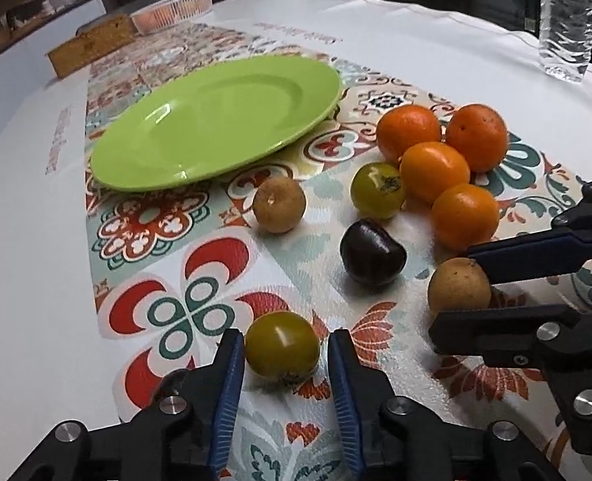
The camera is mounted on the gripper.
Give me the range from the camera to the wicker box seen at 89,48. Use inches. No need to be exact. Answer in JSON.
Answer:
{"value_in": 30}
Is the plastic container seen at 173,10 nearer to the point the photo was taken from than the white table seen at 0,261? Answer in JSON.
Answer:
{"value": false}
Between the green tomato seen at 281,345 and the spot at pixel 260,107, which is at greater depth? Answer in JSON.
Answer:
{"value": "spot at pixel 260,107"}
